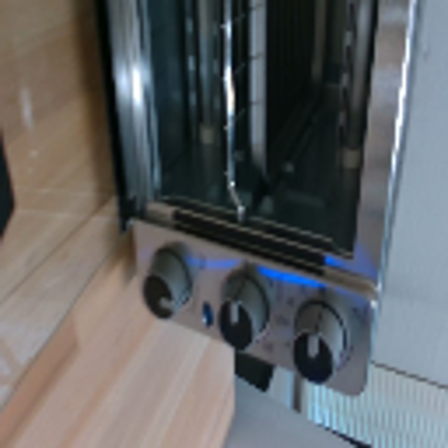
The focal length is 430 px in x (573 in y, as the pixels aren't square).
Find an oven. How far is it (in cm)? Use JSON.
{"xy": [267, 232], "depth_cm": 32.4}
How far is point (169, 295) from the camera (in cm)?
33.4
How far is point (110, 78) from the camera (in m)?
0.327
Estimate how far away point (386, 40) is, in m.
0.254
